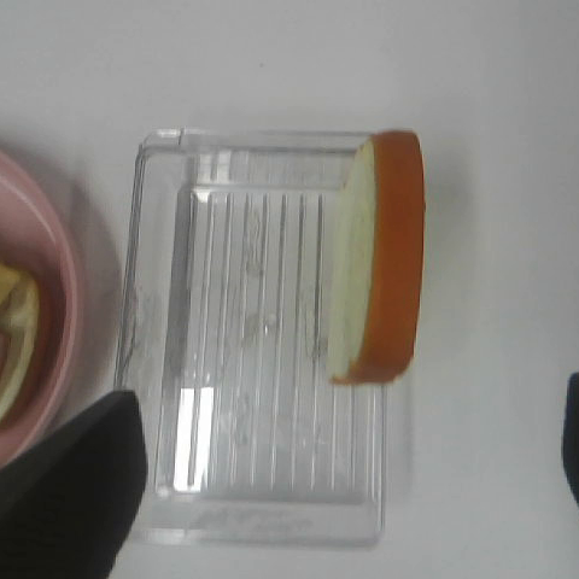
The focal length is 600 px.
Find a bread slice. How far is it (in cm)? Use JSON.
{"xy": [381, 211], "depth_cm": 21.1}
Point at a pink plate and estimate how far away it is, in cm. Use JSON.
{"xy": [3, 205], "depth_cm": 35.1}
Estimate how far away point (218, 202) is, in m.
0.356
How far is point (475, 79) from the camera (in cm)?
36.4
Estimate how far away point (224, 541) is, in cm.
32.6
